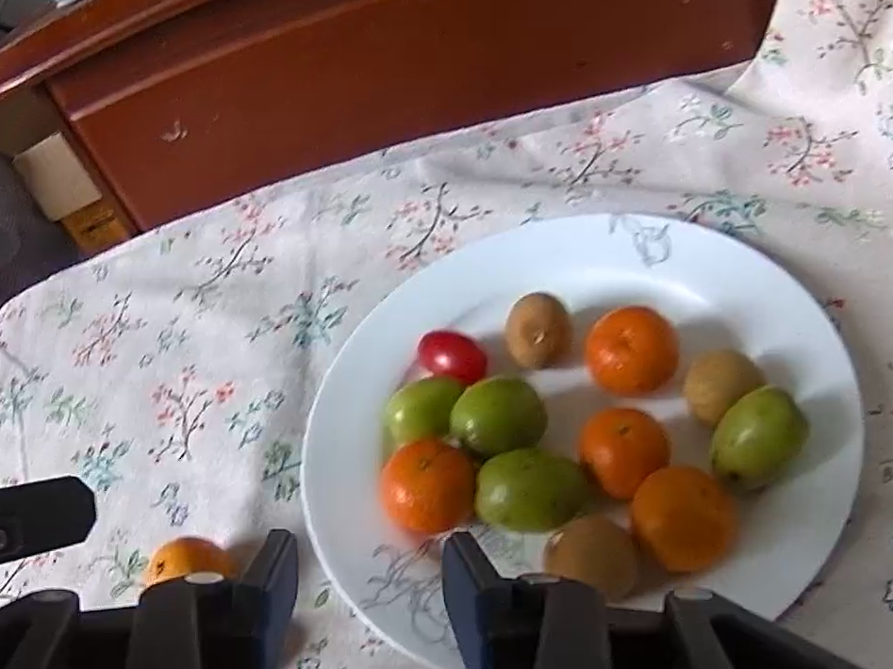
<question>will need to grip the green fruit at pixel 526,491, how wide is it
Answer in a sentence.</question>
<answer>Side to side, the width of the green fruit at pixel 526,491 is about 3.4 centimeters.</answer>
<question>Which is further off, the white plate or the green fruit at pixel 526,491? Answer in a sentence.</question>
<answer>From the camera's viewpoint, the farther of the white plate and the green fruit at pixel 526,491 is the white plate.</answer>
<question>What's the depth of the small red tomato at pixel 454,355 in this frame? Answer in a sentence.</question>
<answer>The distance between the lens and the small red tomato at pixel 454,355 is 26.2 centimeters.</answer>
